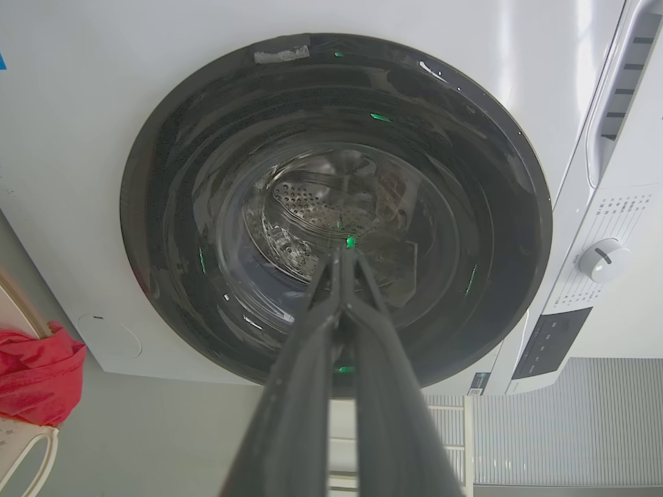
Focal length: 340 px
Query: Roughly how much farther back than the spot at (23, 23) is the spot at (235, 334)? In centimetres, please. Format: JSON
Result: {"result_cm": 17.0}
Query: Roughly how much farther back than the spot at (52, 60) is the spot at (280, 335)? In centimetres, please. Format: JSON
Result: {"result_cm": 16.6}
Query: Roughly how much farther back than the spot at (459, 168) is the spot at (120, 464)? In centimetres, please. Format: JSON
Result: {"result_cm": 36.6}
